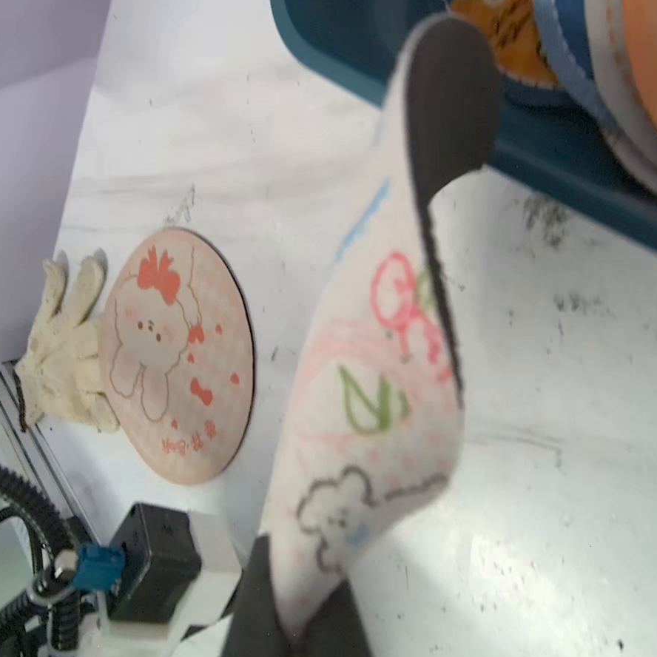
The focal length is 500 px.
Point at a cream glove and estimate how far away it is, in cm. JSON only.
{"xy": [64, 352], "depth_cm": 47.0}
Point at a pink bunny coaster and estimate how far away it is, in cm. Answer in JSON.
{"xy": [174, 355], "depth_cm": 37.3}
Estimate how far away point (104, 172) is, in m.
0.446
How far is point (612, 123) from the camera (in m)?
0.176
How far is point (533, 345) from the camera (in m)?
0.215
